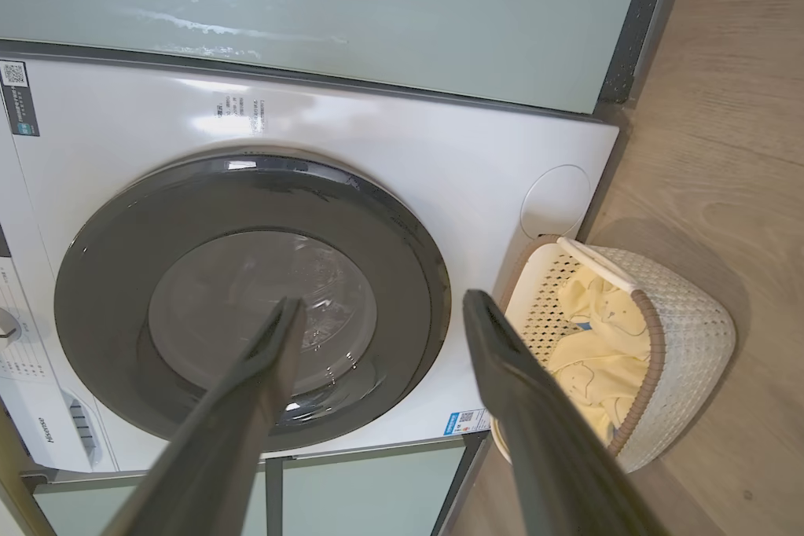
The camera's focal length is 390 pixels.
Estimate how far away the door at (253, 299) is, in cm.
45.4
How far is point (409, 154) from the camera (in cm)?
44.9
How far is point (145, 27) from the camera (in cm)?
33.4
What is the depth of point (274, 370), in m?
0.084
